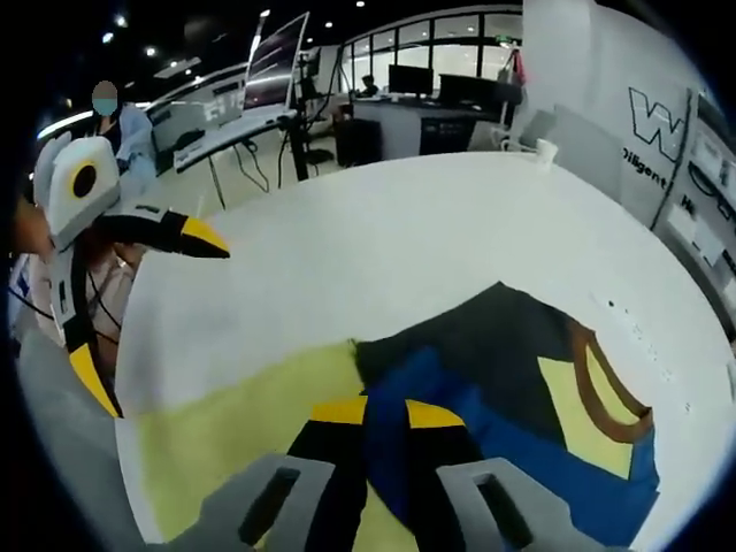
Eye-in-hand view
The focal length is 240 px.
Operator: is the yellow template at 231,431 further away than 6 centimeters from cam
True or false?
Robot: True
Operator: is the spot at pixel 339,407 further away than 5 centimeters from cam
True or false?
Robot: True
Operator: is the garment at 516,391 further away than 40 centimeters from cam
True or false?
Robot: False
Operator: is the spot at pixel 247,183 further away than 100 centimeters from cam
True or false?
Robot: True
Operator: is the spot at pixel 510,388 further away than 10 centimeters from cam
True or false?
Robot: True
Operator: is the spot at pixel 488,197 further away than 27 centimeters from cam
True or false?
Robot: True
